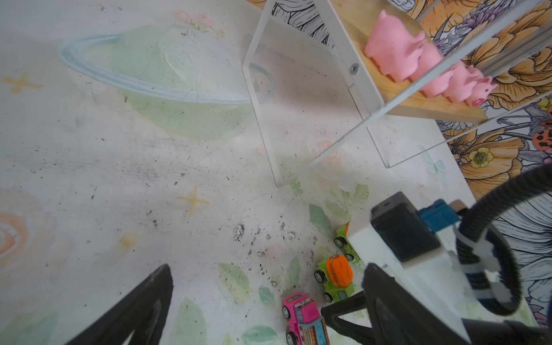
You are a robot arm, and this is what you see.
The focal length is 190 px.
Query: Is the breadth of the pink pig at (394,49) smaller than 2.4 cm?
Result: Nope
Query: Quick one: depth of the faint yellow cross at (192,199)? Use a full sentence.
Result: The faint yellow cross at (192,199) sits 21.0 cm from the camera.
